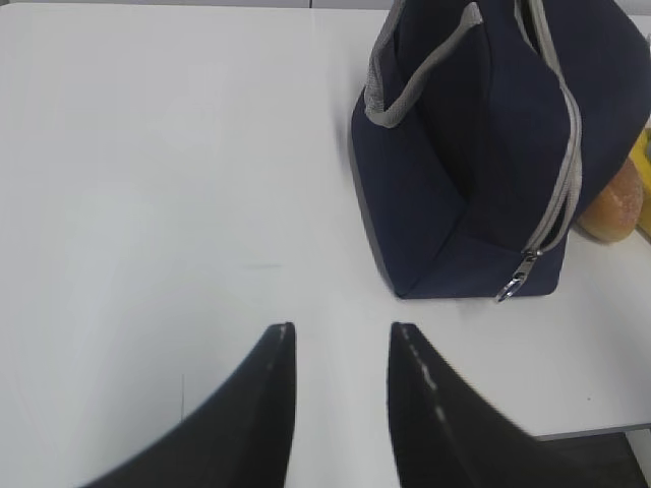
Q: Give me the range from the camera to the surface at column 161, row 54.
[a] 31.3 cm [b] 197.9 cm [c] 57.8 cm [d] 107.0 cm
A: [c] 57.8 cm
Q: Give me the range from the camera to the surface at column 48, row 336.
[a] 36.2 cm [b] 60.3 cm [c] 100.5 cm [d] 21.7 cm
A: [a] 36.2 cm
Q: Give me the range from the camera to the surface at column 219, row 295.
[a] 39.6 cm [b] 67.4 cm
A: [a] 39.6 cm
Q: Give me the range from the camera to the surface at column 478, row 208.
[a] 18.7 cm [b] 32.0 cm
A: [b] 32.0 cm
Q: Give me the range from the camera to the surface at column 181, row 312.
[a] 26.6 cm [b] 18.4 cm [c] 38.3 cm [d] 55.3 cm
A: [c] 38.3 cm
